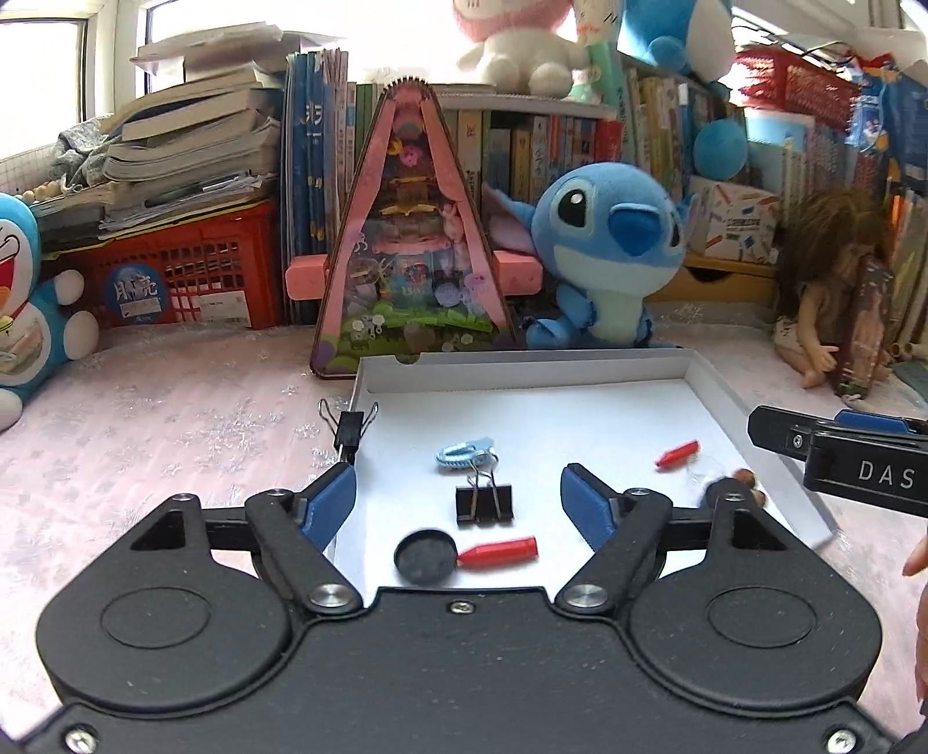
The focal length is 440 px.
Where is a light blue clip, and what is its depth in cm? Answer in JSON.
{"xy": [464, 453], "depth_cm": 28.2}
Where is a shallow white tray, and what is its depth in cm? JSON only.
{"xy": [705, 377], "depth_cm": 35.0}
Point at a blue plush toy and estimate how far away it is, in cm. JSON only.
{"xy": [609, 261], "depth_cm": 34.2}
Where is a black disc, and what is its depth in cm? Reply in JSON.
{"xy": [424, 557], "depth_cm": 21.3}
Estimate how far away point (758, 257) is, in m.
0.468
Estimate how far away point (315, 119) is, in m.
0.354
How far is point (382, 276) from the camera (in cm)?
35.4
